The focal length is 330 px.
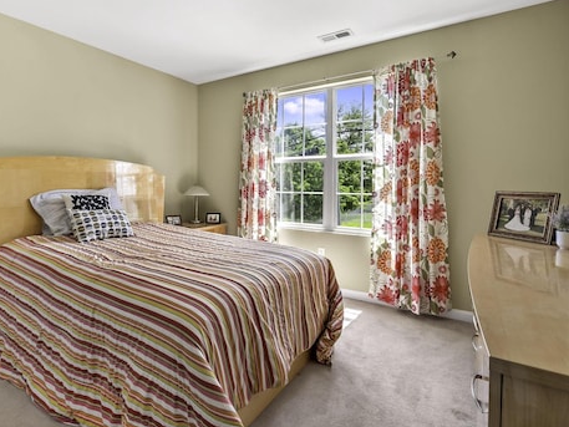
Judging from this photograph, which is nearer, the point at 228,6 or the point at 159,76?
the point at 228,6

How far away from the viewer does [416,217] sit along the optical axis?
122 inches

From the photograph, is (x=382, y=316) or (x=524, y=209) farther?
(x=382, y=316)

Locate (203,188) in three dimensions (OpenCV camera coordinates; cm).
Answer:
(-111, -35, 439)

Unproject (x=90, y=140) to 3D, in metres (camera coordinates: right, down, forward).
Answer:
(-2.00, -0.76, 3.19)

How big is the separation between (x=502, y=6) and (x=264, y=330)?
120 inches

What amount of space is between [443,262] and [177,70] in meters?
3.55

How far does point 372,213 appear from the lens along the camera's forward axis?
3.31 meters

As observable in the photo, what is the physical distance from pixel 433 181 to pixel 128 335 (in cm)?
266

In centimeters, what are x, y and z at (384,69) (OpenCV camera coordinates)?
(93, -138, 319)

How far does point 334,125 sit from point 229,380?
2.88m

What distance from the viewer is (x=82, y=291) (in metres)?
1.62

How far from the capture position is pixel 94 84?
125 inches

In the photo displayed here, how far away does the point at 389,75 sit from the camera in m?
3.15

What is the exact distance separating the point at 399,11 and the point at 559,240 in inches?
80.0

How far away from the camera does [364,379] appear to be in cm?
215

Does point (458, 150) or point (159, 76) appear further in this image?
point (159, 76)

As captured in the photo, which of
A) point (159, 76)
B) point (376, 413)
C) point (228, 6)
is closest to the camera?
point (376, 413)

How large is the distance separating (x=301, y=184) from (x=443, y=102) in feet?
5.29

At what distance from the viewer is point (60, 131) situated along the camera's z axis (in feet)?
9.67

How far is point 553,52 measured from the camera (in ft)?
8.71

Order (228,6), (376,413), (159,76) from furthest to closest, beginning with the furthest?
(159,76), (228,6), (376,413)

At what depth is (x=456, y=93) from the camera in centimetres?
301
